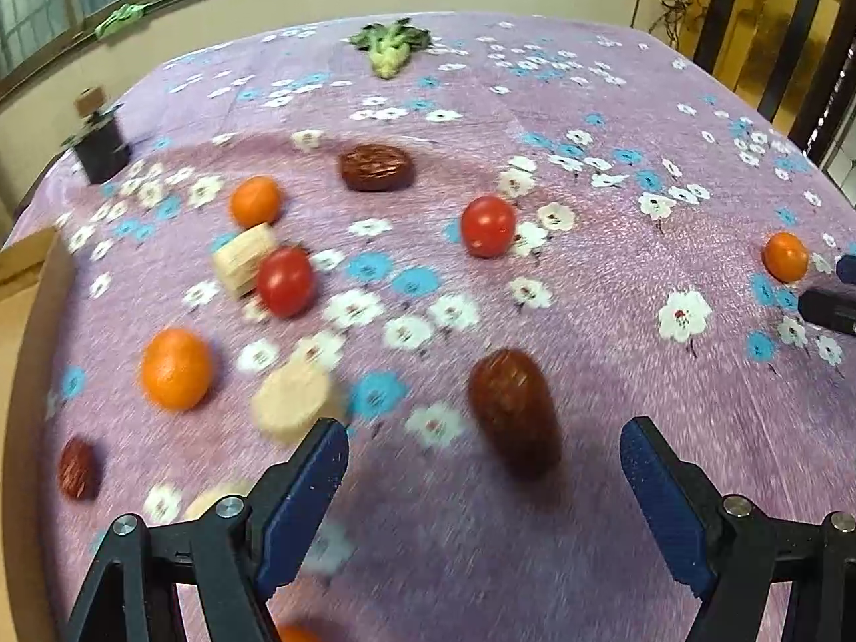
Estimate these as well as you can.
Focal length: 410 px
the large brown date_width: 3 centimetres
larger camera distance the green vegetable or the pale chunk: the green vegetable
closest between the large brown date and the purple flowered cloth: the large brown date
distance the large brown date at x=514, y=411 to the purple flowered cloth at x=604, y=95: 36 centimetres
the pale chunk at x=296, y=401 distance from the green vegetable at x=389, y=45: 39 centimetres
